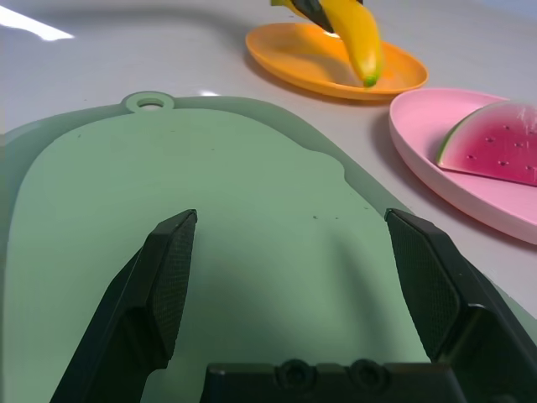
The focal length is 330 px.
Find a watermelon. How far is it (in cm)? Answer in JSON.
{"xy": [492, 143], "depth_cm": 22.8}
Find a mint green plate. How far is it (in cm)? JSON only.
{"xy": [294, 277], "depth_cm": 15.9}
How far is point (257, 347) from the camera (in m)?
0.135
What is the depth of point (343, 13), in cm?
28.9
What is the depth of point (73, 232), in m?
0.162
